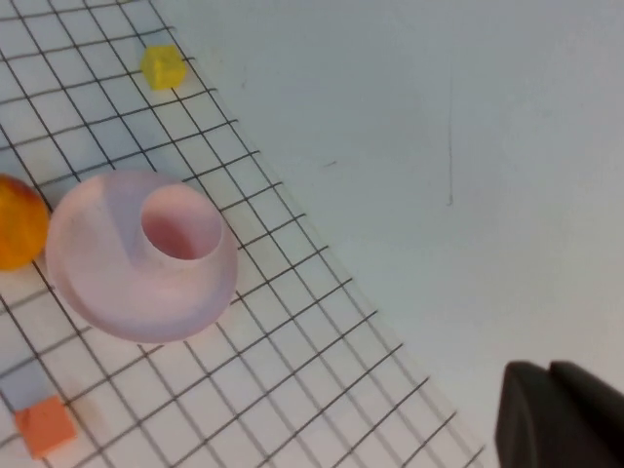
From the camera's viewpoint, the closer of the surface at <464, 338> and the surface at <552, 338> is the surface at <552, 338>.
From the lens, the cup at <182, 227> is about 614mm away.
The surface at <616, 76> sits 389mm from the camera.
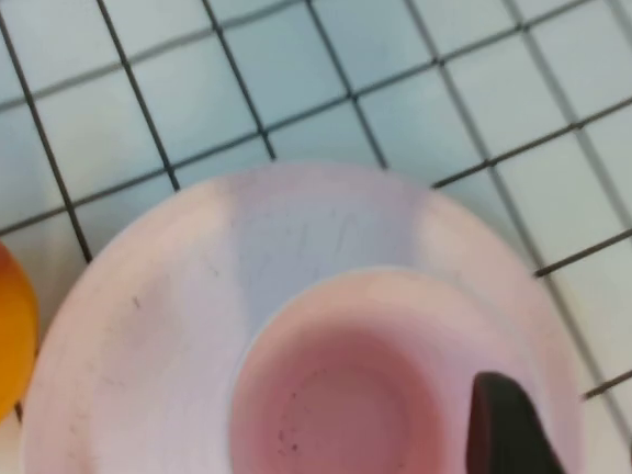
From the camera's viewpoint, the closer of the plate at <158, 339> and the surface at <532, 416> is the surface at <532, 416>.
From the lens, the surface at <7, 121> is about 272mm away.
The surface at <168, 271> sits 263mm from the camera.
